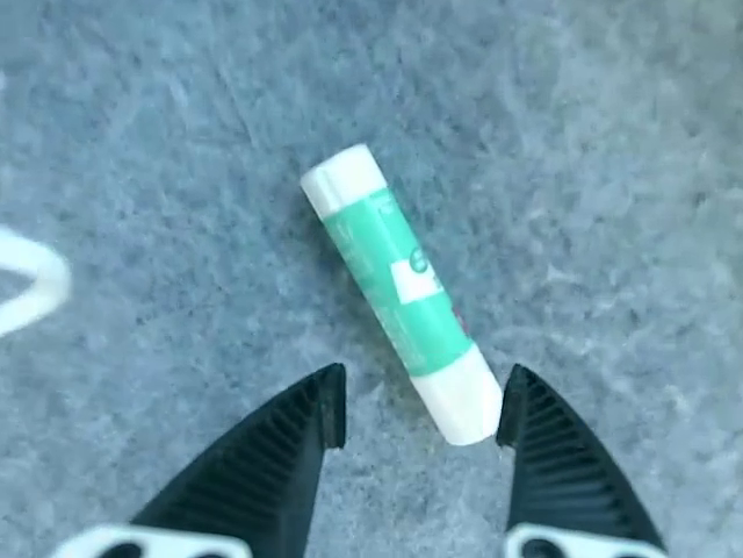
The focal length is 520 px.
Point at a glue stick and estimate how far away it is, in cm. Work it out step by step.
Pixel: (395, 292)
Opposite edges: (330, 159), (485, 438)
Size in pixels = √((485 − 330)² + (438 − 159)²) = 319 px
Physical size ≈ 7.7 cm
Depth = focal length × physical size ÷ size in pixels = 520 × 7.7 ÷ 319 = 12.6 cm
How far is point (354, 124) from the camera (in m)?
0.134
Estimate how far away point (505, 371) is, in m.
0.140
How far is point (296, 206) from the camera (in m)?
0.136
